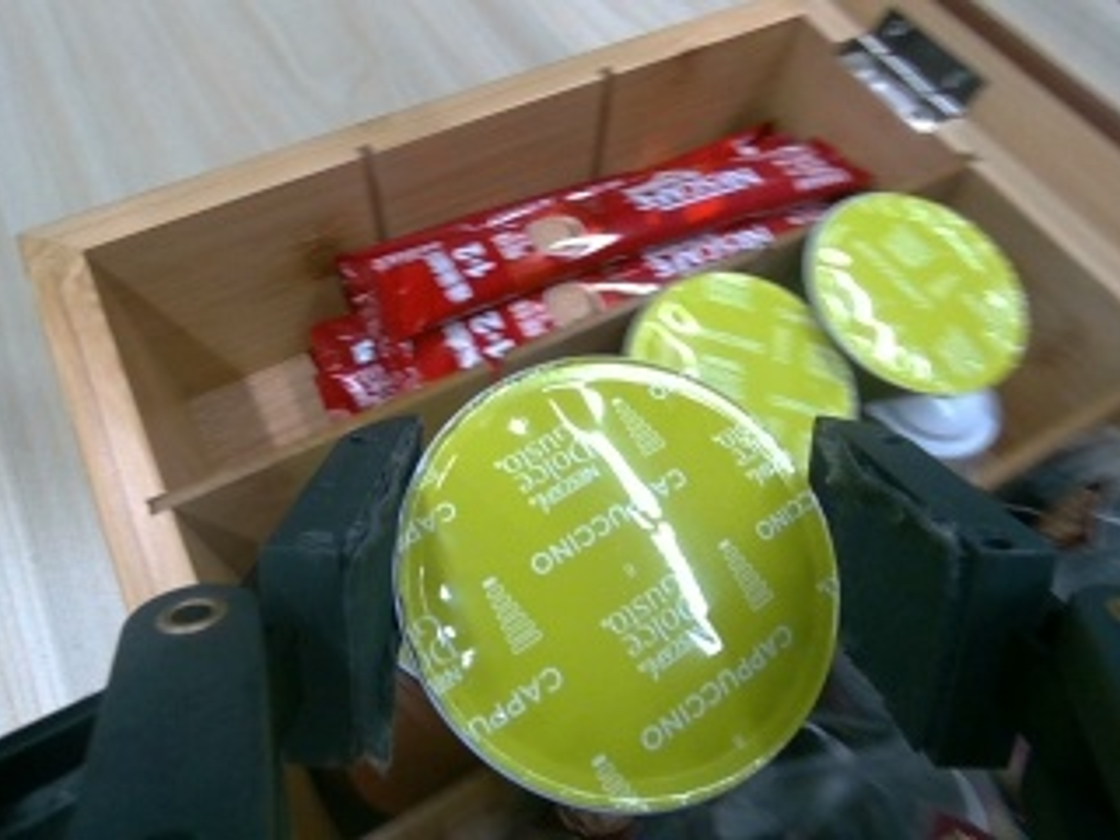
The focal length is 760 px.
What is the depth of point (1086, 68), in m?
0.34
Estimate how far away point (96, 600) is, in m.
0.20
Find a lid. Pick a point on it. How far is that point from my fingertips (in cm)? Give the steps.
Where the fingertips would meet: at (608, 463), depth ≈ 11.2 cm
Lid: at (617, 579), depth ≈ 7.4 cm
Forward = object depth − fingertip depth = 7.4 − 11.2 = -3.8 cm
Right of the fingertips ≈ -0.2 cm
Down from the fingertips ≈ 0.9 cm
Total distance = √(forward² + right² + down²) = √((-3.8)² + (-0.2)² + 0.9²) = 3.9 cm
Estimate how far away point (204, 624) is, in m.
0.06
